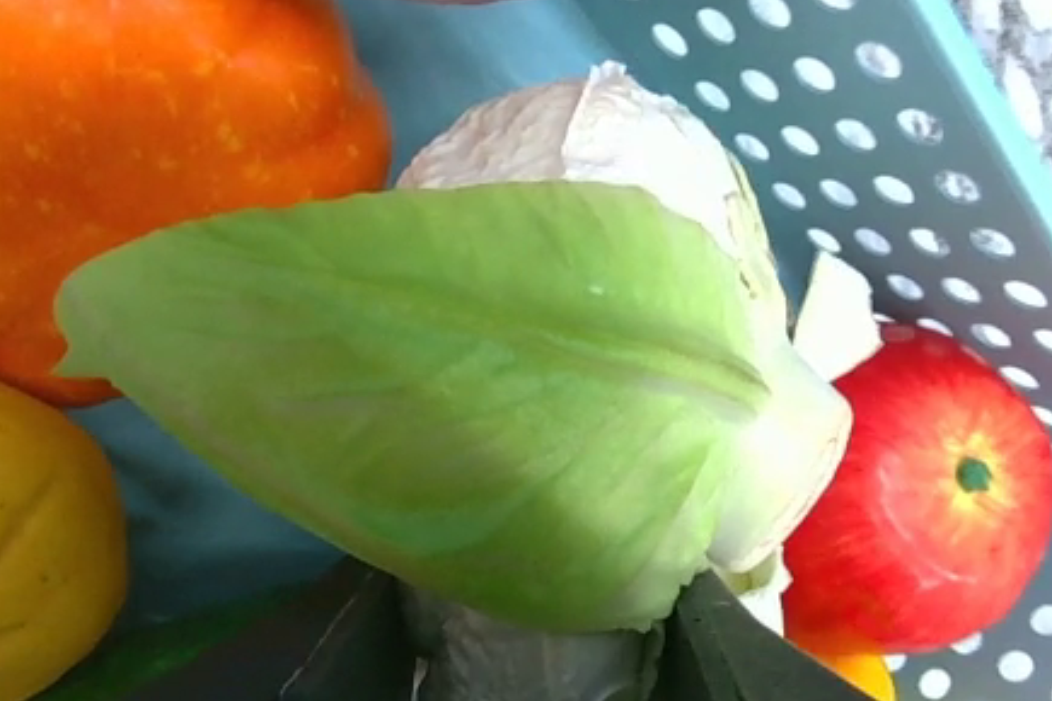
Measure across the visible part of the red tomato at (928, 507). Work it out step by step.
Real size ≈ 6.4 cm
Endpoints: (883, 652), (976, 357)
Size in pixels = sqrt((976 - 883)^2 + (652 - 357)^2) = 309 px
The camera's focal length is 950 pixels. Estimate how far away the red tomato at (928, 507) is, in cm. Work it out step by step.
Depth = focal length * real size / size in pixels = 950 * 6.4 / 309 = 19.7 cm
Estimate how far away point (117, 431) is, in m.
0.182
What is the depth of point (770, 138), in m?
0.198
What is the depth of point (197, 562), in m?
0.195
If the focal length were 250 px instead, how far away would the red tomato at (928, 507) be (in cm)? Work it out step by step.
Depth = focal length * real size / size in pixels = 250 * 6.4 / 309 = 5.2 cm
